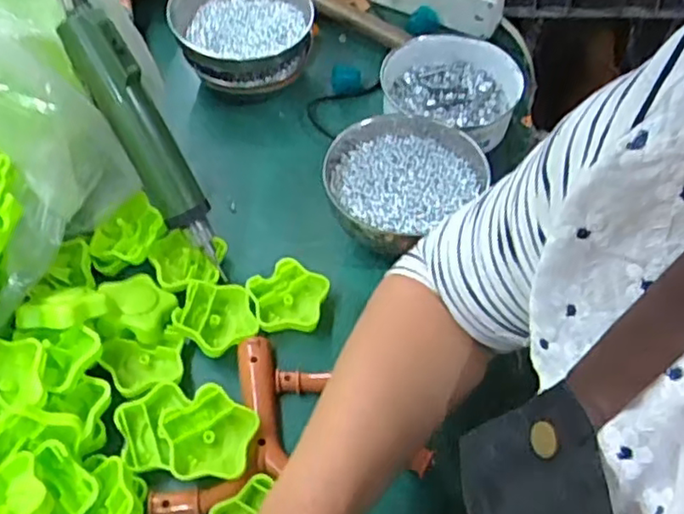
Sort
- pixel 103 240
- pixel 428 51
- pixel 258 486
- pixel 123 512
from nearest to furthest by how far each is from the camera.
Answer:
pixel 123 512 → pixel 258 486 → pixel 103 240 → pixel 428 51

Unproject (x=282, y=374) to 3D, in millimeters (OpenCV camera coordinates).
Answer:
(-48, 94, 530)

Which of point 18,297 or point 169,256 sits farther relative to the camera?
point 169,256

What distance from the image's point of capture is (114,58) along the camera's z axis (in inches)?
20.12

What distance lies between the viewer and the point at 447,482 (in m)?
0.484

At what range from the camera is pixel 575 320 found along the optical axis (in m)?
0.292

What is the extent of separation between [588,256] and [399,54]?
0.454m

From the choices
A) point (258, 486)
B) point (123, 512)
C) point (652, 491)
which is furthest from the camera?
point (258, 486)

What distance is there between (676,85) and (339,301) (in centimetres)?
37.7

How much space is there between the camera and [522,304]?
354 mm

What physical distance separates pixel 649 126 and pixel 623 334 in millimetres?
80

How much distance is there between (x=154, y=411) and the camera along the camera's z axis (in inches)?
20.05

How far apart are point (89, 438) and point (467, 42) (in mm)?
507

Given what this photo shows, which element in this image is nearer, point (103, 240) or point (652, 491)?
point (652, 491)

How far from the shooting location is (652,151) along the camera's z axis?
23.8 centimetres

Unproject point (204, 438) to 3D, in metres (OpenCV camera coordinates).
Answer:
(-0.102, 0.134, 0.485)

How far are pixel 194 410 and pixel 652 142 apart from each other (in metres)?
0.371

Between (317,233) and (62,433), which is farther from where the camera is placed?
(317,233)

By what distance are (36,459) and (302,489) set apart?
0.205m

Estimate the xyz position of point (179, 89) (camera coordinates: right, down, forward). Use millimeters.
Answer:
(-198, -204, 801)

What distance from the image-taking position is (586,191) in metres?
0.259

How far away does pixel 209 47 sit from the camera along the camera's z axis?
2.273 feet

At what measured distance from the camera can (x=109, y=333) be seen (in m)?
0.534
